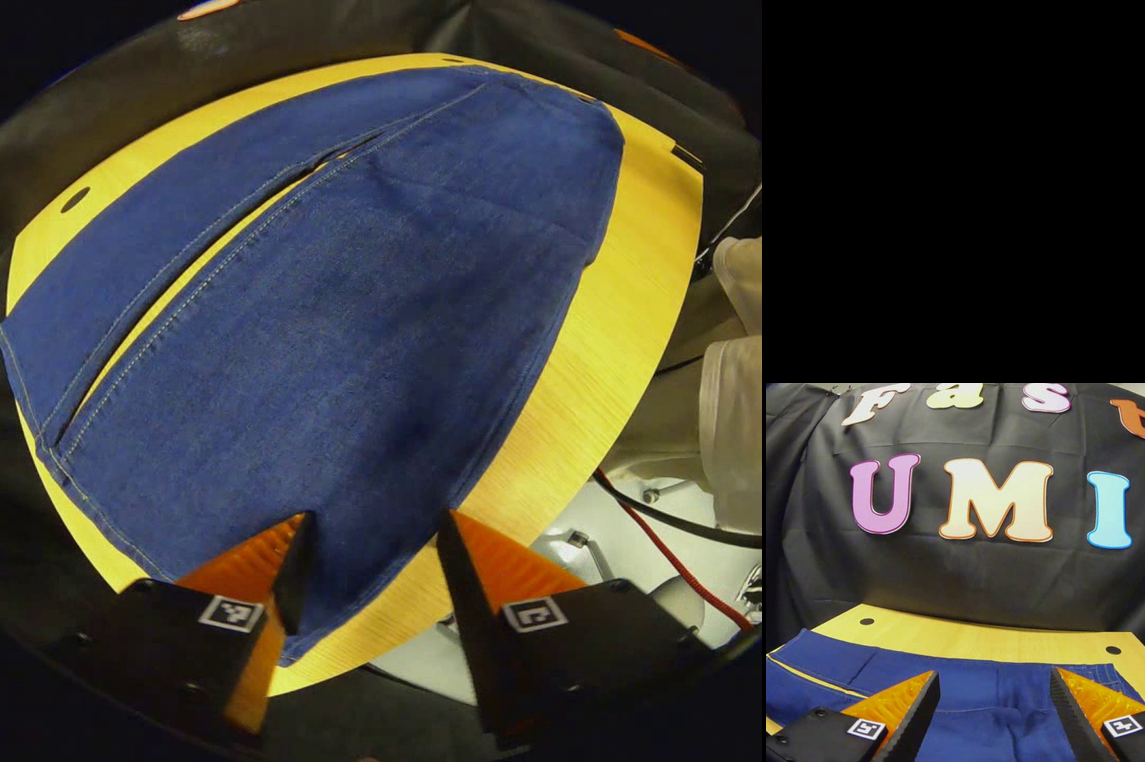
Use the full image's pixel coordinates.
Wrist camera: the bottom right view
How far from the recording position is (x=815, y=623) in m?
0.896

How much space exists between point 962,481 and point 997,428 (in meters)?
0.268

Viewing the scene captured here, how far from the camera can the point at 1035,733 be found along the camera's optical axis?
0.257 metres

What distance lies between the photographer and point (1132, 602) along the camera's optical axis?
0.595m

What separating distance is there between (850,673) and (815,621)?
66.2cm

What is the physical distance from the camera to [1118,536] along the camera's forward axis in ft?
1.841

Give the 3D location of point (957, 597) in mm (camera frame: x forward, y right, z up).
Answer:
(727, 3, -95)

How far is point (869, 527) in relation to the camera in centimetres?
72.5

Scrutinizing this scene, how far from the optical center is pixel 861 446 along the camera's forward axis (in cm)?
67.2

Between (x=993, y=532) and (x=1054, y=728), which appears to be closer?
(x=1054, y=728)

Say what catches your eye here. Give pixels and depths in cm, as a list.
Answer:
- jeans [982,730]: 27.9 cm
- table [995,643]: 61.2 cm

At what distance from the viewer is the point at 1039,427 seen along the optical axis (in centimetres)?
57.1

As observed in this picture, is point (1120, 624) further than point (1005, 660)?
Yes

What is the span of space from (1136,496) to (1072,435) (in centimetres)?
33.7

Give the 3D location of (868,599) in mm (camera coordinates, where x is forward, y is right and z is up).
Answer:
(844, -358, -122)

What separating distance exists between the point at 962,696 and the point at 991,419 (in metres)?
0.930

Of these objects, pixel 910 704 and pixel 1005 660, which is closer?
pixel 910 704

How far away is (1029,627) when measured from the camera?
70.0cm
